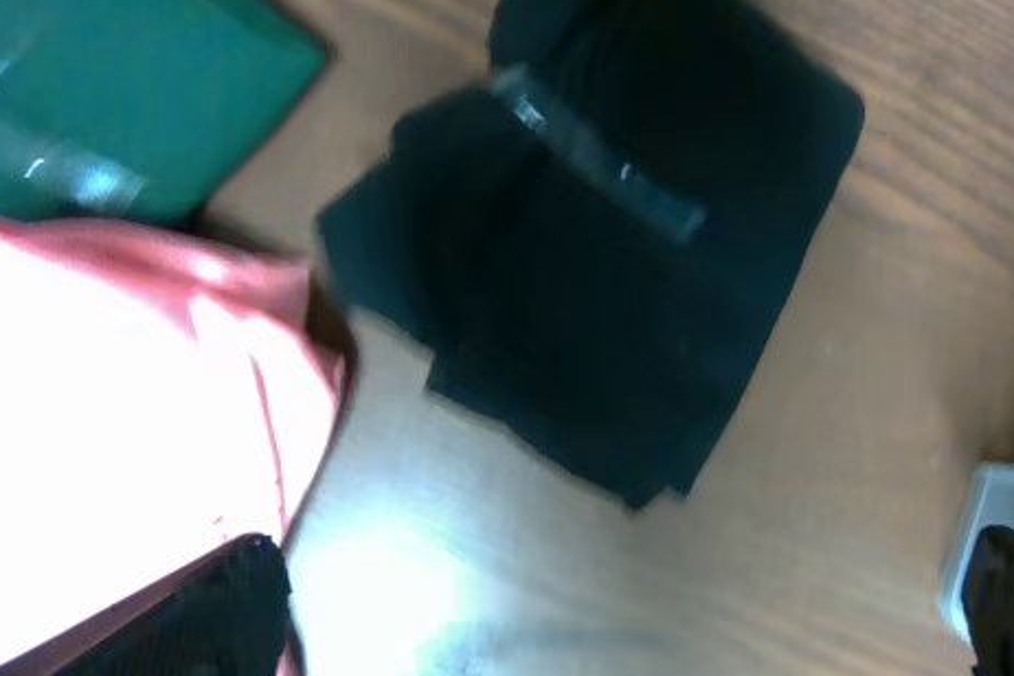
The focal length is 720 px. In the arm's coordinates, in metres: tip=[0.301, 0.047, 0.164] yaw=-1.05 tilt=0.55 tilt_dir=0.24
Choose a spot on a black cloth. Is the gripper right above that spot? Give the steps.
Black cloth: at (593, 321)
Going straight down, the gripper lands at: (534, 448)
Error right in the picture ≈ 0.017 m
Error up in the picture ≈ 0.041 m
Picture right, in the arm's axes = (cos(yaw), sin(yaw)) = (cos(-1.05), sin(-1.05)) = (0.498, -0.867)
Picture up, in the arm's axes = (-sin(yaw), cos(yaw)) = (0.867, 0.498)
Move = error right × picture right + error up × picture up = 0.017 × (0.498, -0.867) + 0.041 × (0.867, 0.498) = (0.044, 0.006) m
Goal = tip + move = (0.301, 0.047) + (0.044, 0.006) = (0.345, 0.053) m
Length of the move = √(0.044² + 0.006²) = 0.044 m
Lined up (within 0.02 m)? 0.044 ≥ 0.02, so no
